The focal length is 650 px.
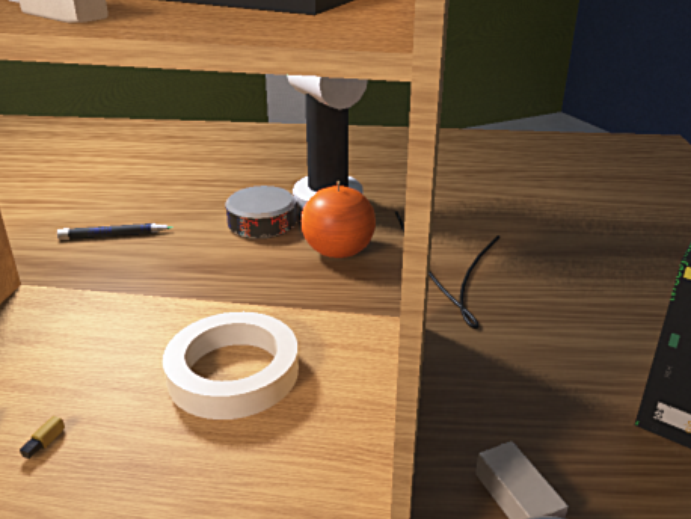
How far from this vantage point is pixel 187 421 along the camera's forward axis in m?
0.514

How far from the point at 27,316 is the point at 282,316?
240 millimetres

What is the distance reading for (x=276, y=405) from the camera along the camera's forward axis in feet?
1.732

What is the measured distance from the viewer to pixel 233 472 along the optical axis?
47.0cm

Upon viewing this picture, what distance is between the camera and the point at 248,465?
18.74 inches

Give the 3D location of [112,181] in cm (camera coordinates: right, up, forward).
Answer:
(-32.7, 11.0, 92.5)

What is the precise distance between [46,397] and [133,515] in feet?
0.494

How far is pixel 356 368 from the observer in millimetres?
564

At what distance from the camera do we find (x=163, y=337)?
1.982 feet

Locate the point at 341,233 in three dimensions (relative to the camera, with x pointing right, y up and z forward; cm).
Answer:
(-0.4, 2.9, 69.8)

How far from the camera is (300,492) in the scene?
45.5cm

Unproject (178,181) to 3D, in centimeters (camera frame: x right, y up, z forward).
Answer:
(-23.5, 11.0, 92.5)

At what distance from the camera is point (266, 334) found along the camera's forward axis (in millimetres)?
576

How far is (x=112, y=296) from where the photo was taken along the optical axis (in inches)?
26.03
